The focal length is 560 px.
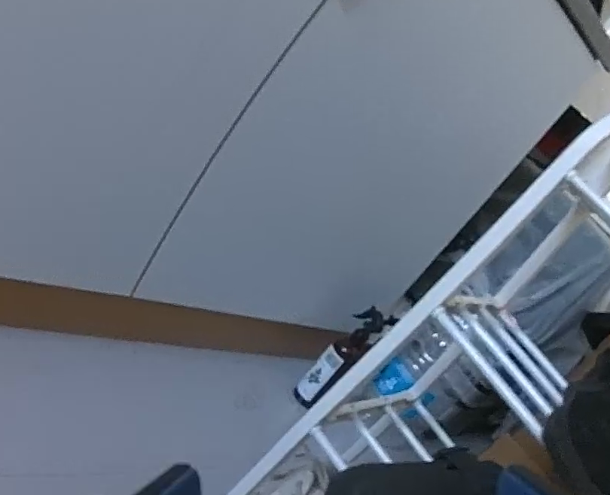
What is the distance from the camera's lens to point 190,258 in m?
0.70

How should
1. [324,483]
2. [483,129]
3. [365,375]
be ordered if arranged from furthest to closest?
[483,129] > [324,483] > [365,375]

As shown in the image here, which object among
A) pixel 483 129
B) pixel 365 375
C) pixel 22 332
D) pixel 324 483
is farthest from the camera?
pixel 483 129

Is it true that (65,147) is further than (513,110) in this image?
No

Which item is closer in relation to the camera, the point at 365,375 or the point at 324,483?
the point at 365,375

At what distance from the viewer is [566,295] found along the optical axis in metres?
0.91

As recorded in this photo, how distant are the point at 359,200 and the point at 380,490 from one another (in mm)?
442

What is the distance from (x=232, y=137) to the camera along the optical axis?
23.94 inches

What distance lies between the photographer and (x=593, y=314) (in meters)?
0.92

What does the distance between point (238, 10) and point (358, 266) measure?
18.26 inches

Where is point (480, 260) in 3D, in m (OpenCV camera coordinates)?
(0.146, 0.009, 0.452)

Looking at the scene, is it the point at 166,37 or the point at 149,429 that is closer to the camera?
the point at 166,37

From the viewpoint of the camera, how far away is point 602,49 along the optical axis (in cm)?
75.1

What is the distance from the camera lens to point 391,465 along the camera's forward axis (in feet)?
1.45

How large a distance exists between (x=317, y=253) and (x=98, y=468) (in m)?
0.42

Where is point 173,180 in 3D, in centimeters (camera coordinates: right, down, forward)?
(-14.6, -7.7, 60.9)

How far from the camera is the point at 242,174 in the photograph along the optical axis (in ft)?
2.12

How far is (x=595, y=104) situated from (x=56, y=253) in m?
1.36

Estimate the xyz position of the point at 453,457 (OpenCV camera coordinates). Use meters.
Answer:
(0.134, 0.188, 0.465)

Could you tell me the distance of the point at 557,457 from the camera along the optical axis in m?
0.34

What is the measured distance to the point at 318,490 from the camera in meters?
0.55

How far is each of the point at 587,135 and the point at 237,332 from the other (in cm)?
60.0

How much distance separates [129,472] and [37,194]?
1.069 feet
